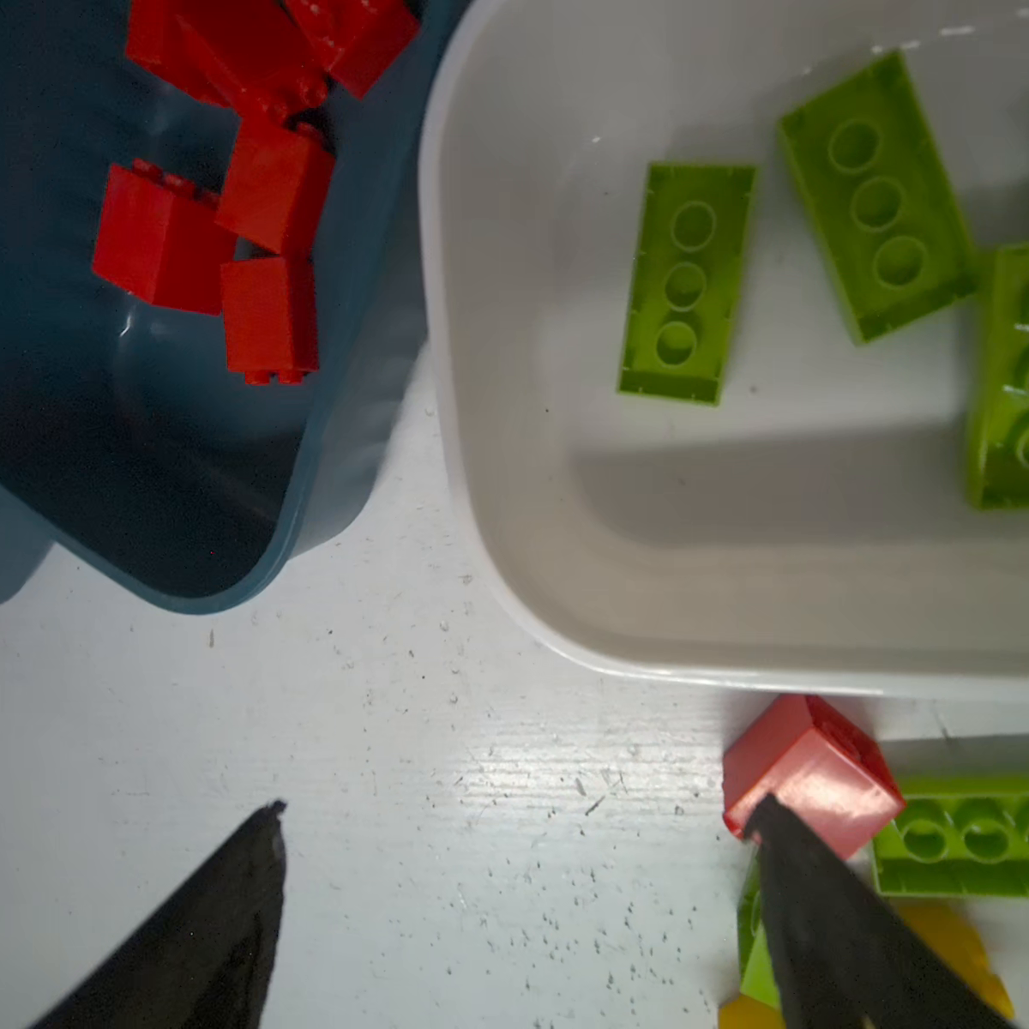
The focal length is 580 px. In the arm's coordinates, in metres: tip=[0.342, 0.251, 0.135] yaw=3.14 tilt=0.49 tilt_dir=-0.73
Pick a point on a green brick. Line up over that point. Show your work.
Green brick: at (855, 137)
Going straight down, the gripper lands at: (602, 682)
Offset right in the picture ≈ 0.055 m
Offset up in the picture ≈ 0.133 m
Picture right, in the arm's axes = (cos(yaw), sin(yaw)) = (cos(3.14), sin(3.14)) = (-1.000, 0.002)
Picture up, in the arm's axes = (-sin(yaw), cos(yaw)) = (-0.002, -1.000)
Move = offset right × picture right + offset up × picture up = 0.055 × (-1.000, 0.002) + 0.133 × (-0.002, -1.000) = (-0.055, -0.133) m
Goal = tip + move = (0.342, 0.251) + (-0.055, -0.133) = (0.287, 0.118) m
Distance to move = √((-0.055)² + (-0.133)²) = 0.144 m
Lined up already (within 0.02 m)? 0.144 ≥ 0.02, so no
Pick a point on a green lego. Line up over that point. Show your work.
Green lego: at (695, 219)
Going straight down, the gripper lands at: (602, 682)
Offset right in the picture ≈ 0.014 m
Offset up in the picture ≈ 0.117 m
Picture right, in the arm's axes = (cos(yaw), sin(yaw)) = (cos(3.14), sin(3.14)) = (-1.000, 0.002)
Picture up, in the arm's axes = (-sin(yaw), cos(yaw)) = (-0.002, -1.000)
Move = offset right × picture right + offset up × picture up = 0.014 × (-1.000, 0.002) + 0.117 × (-0.002, -1.000) = (-0.014, -0.117) m
Goal = tip + move = (0.342, 0.251) + (-0.014, -0.117) = (0.328, 0.134) m
Distance to move = √((-0.014)² + (-0.117)²) = 0.118 m
Lined up already (within 0.02 m)? 0.118 ≥ 0.02, so no
